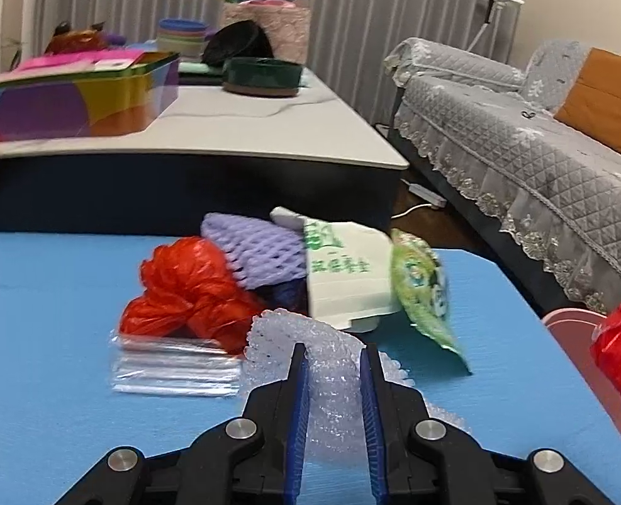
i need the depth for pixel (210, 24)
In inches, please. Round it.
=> Roughly 70 in
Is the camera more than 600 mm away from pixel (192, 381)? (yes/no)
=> No
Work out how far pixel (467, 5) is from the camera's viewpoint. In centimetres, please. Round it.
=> Roughly 187 cm
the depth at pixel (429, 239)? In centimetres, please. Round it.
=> Roughly 114 cm
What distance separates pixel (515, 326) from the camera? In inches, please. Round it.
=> Roughly 14 in
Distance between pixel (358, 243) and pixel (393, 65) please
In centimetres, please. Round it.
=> Roughly 166 cm
